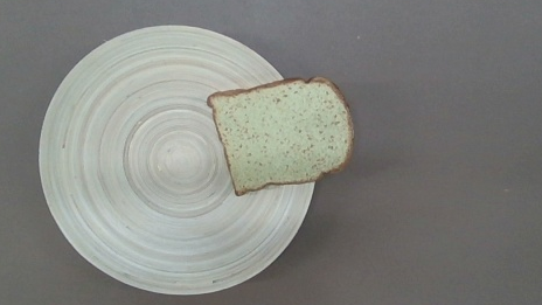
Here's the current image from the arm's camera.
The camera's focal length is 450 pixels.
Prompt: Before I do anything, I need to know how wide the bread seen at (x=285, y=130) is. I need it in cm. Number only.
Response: 14

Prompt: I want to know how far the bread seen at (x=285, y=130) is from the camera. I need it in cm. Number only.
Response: 47

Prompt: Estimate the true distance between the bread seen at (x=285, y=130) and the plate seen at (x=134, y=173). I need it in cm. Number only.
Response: 18

